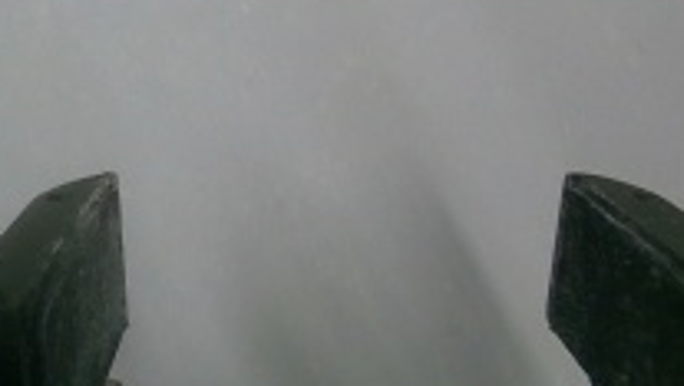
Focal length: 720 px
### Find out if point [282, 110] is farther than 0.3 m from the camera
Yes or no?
No.

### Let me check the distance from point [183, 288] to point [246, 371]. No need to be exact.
Roughly 0.02 m.

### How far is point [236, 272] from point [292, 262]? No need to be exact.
Roughly 0.01 m.

